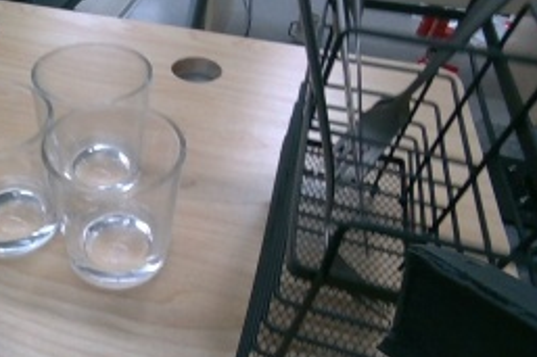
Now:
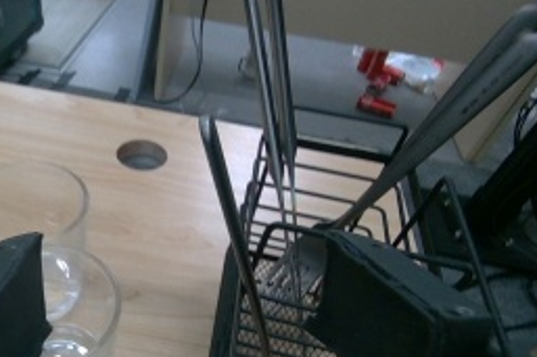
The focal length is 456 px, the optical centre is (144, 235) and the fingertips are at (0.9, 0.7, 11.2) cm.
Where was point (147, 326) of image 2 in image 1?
[202, 209]
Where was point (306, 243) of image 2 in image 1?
[370, 119]
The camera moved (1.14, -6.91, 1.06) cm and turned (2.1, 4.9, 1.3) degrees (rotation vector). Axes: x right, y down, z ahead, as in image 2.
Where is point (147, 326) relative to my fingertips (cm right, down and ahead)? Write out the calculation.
Same point in image 1: (202, 209)
Lens distortion: small
Without the rotation = (202, 209) rotated by (-2.1, -4.9, -1.3) degrees = (162, 225)
Shift in y = 225 - 326 = -101 px
Pixels from centre = 225 - 235 = -10 px
Depth = (focal length * move down - pixels from centre * move ahead) / shift = (456 * (-6.91) - (-10) * 1.06) / (-101) = (-3150.96 - (-10.6)) / (-101) = -3140.36 / (-101) = 31.1 cm
Right of the camera = (x - centre x) * depth / focal length = (147 - 144) * 31.1 / 456 = 0.2 cm
Down from the camera = (y - centre y) * depth / focal length = (326 - 235) * 31.1 / 456 = 6.2 cm
Offset = (right, down, depth) - fingertips = (0.2, 6.2, 31.1) - (0.9, 0.7, 11.2) = (-0.7, 5.5, 19.9) cm
Is that point where the fingertips would close? no
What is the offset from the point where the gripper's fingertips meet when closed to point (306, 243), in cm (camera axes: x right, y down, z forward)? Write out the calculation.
Same point in image 1: (370, 119)
Lens distortion: small
Without the rotation = (370, 119) rotated by (-2.1, -4.9, -1.3) degrees = (319, 136)
Shift in y = 136 - 243 = -107 px
Pixels from centre = 136 - 235 = -99 px
Depth = (focal length * move down - pixels from centre * move ahead) / shift = (456 * (-6.91) - (-99) * 1.06) / (-107) = (-3150.96 - (-104.94)) / (-107) = -3046.02 / (-107) = 28.5 cm
Right of the camera = (x - centre x) * depth / focal length = (306 - 144) * 28.5 / 456 = 10.1 cm
Down from the camera = (y - centre y) * depth / focal length = (243 - 235) * 28.5 / 456 = 0.5 cm
Offset = (right, down, depth) - fingertips = (10.1, 0.5, 28.5) - (0.9, 0.7, 11.2) = (9.2, -0.2, 17.3) cm
Is that point where the fingertips would close? no
